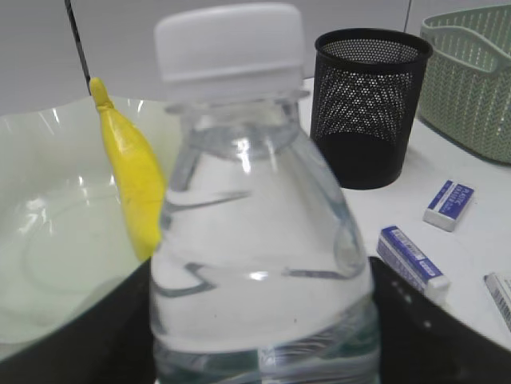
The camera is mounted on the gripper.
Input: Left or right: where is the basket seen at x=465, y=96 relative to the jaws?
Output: right
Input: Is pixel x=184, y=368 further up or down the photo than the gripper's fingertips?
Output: Down
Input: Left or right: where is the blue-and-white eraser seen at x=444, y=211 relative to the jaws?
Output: right
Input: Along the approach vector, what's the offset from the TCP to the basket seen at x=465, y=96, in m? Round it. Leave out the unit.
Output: 0.23
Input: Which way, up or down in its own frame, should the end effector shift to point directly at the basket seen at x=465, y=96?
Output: up
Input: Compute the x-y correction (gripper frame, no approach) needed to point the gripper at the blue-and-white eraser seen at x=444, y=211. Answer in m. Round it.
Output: 0.12 right and 0.04 down
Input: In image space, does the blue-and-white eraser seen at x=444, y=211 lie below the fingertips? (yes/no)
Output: No
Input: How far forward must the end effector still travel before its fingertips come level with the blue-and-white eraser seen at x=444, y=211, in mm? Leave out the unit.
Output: 144
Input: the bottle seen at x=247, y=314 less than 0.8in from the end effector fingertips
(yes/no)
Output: No
